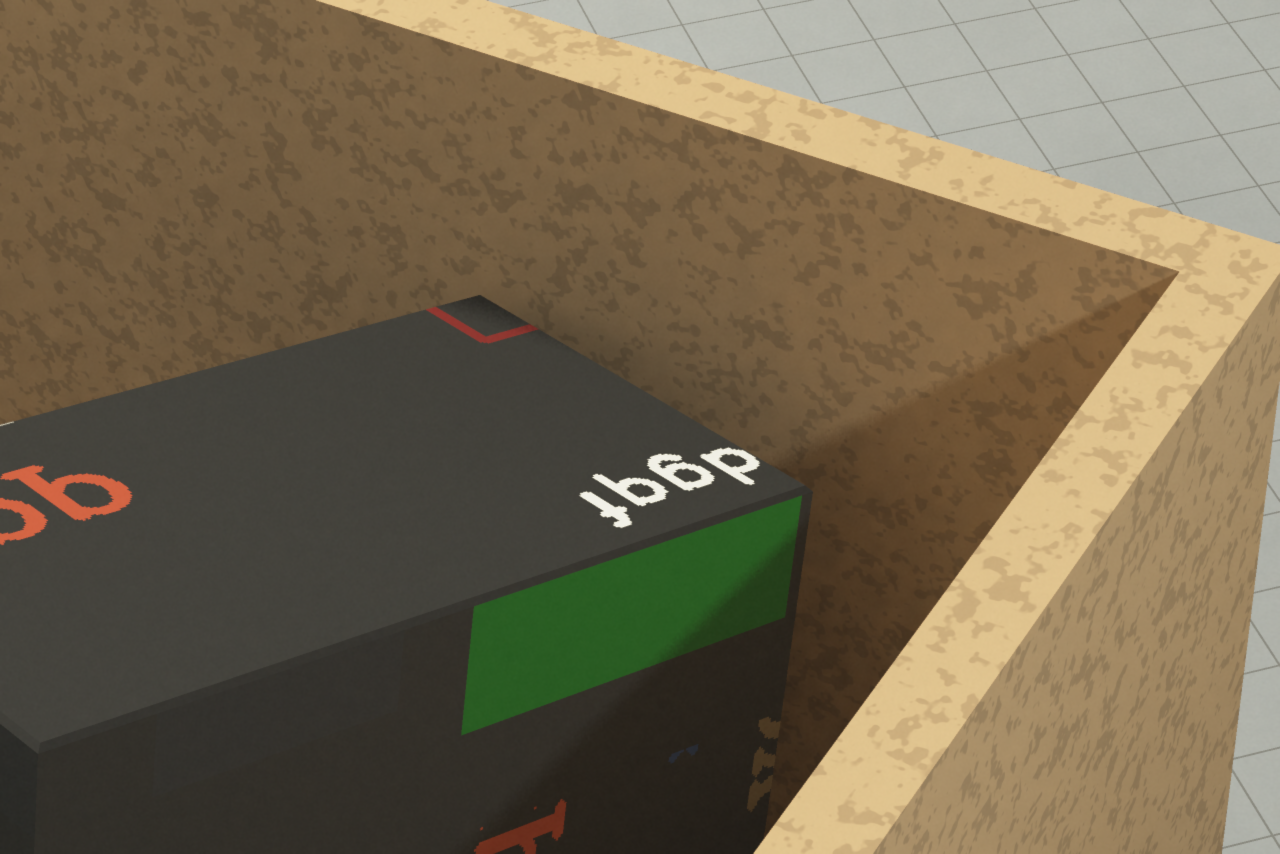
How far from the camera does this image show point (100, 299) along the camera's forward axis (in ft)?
1.959

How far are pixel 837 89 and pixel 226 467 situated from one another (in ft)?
1.123

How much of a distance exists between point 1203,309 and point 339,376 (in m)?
0.118

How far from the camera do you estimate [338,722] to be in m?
0.459

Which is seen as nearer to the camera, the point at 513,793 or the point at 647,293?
the point at 513,793

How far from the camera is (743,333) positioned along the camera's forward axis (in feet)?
1.740

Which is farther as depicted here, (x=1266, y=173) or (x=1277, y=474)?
(x=1266, y=173)

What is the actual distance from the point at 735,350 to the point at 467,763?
0.274 feet

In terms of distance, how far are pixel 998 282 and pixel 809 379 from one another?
3.9 cm

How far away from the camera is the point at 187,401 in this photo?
507 mm

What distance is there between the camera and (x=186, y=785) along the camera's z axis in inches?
17.54

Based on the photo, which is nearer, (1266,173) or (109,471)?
(109,471)

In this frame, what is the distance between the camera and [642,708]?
49.8cm

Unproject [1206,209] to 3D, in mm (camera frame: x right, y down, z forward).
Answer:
(115, -44, 777)

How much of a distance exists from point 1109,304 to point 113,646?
0.450ft

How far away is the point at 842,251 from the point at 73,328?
149 millimetres

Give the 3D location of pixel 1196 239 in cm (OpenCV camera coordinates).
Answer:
(7.1, -2.4, 49.0)

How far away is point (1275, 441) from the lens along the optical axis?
721 millimetres

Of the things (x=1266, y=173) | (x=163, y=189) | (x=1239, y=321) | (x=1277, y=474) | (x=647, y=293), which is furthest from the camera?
(x=1266, y=173)

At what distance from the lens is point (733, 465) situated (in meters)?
0.507

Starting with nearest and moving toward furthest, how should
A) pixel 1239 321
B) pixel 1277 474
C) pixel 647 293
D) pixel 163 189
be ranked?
pixel 1239 321, pixel 647 293, pixel 163 189, pixel 1277 474

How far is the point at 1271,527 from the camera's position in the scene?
0.702 meters

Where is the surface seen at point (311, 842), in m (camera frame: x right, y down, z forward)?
(-0.040, 0.050, 0.464)
